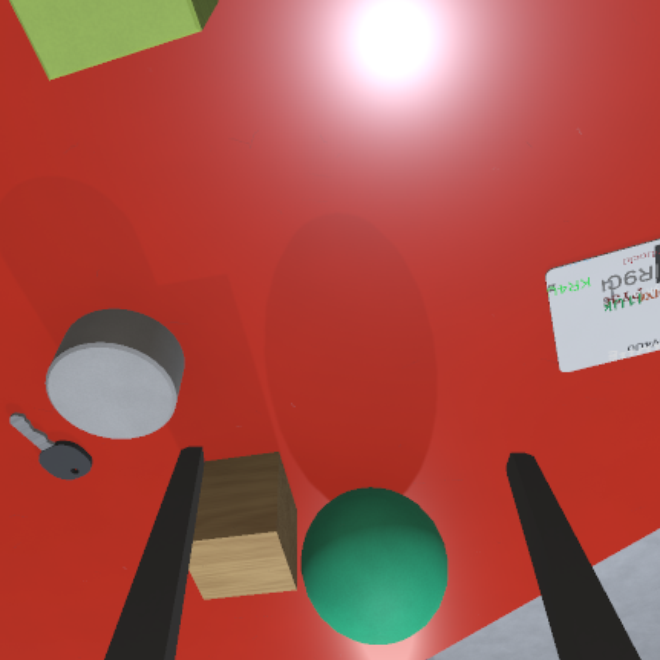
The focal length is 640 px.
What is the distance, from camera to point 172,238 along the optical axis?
230 mm

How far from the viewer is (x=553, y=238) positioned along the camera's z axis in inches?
9.34

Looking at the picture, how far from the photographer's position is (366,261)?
0.240 m

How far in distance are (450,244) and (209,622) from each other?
11.18 inches

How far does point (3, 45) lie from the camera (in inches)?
7.38

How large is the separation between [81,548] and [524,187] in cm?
28.7

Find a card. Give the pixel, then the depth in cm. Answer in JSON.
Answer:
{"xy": [636, 299], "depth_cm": 25.4}

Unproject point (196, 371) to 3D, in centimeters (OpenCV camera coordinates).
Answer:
(-5.7, 1.8, 26.9)

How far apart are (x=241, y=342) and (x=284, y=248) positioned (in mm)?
48

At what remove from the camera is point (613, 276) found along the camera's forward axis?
248 millimetres

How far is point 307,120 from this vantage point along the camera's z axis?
20.6 centimetres

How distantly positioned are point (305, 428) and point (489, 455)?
0.290 ft

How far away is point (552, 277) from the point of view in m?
0.247

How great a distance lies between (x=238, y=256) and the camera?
0.236 m

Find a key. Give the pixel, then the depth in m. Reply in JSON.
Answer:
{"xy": [57, 452], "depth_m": 0.292}

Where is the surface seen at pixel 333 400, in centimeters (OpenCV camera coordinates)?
(0.1, 3.1, 28.2)

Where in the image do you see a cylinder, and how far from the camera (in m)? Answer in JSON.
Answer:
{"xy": [117, 374], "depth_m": 0.237}

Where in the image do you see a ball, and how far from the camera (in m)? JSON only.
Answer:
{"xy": [374, 565], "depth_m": 0.267}
